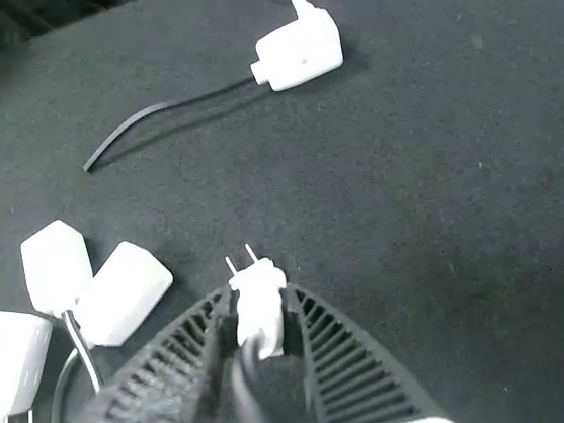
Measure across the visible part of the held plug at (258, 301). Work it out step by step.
Real size ≈ 1.3 cm
Edges: (236, 304), (282, 298)
Apparent size = √((282 - 236)² + (304 - 298)²) = 46 px
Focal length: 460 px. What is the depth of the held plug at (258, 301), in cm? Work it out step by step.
Depth = focal length × real size / apparent size = 460 × 1.3 / 46 = 13.0 cm
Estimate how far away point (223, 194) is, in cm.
26.7
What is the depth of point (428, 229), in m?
0.224
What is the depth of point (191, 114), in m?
0.302
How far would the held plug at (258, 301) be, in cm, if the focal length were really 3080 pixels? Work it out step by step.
Depth = focal length × real size / apparent size = 3080 × 1.3 / 46 = 87.0 cm
